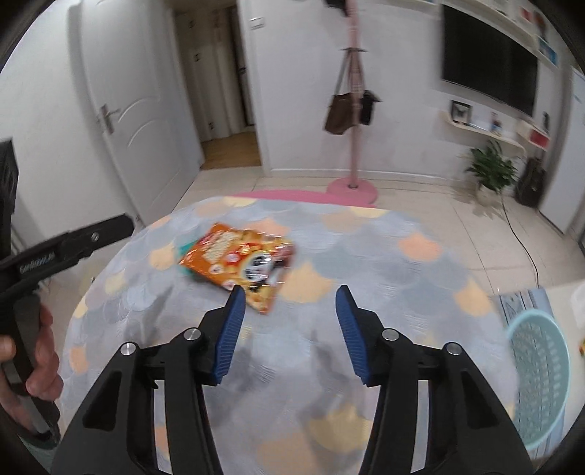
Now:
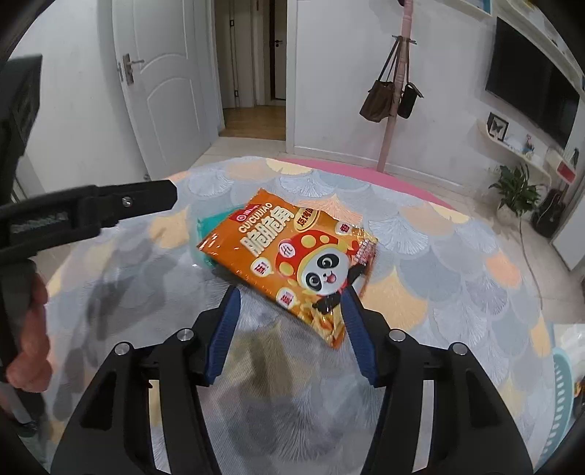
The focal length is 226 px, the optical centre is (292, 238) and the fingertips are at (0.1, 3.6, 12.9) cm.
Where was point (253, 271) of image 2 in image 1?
[211, 272]
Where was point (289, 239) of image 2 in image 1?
[233, 250]
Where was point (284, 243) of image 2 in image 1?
[230, 254]
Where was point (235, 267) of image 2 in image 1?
[201, 271]
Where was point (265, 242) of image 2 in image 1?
[218, 254]
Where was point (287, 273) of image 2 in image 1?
[232, 271]
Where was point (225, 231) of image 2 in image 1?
[194, 251]
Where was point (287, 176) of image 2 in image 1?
[238, 208]
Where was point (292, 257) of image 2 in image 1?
[235, 261]
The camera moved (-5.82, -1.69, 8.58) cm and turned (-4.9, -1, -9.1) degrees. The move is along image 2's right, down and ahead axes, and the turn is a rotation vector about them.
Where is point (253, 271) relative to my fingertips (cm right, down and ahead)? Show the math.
Same point in image 1: (211, 272)
Lens distortion: too large to triangulate
Estimated depth ≈ 13.6 cm
Right of the camera = (x - centre x) × depth / focal length = (253 - 292) × 13.6 / 226 = -2.3 cm
Down from the camera = (y - centre y) × depth / focal length = (271 - 238) × 13.6 / 226 = 2.0 cm
Offset = (right, down, depth) - fingertips = (-2.3, 2.0, 13.6) - (0.1, 3.6, 12.9) = (-2.4, -1.6, 0.7) cm
Is that point where the fingertips would close? maybe
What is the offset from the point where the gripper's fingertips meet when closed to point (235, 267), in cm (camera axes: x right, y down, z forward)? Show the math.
Same point in image 1: (201, 271)
Lens distortion: too large to triangulate
Estimated depth ≈ 13.6 cm
Right of the camera ≈ -3.6 cm
Down from the camera ≈ 1.8 cm
Offset = (right, down, depth) - fingertips = (-3.6, 1.8, 13.6) - (0.1, 3.6, 12.9) = (-3.7, -1.8, 0.7) cm
Is that point where the fingertips would close? maybe
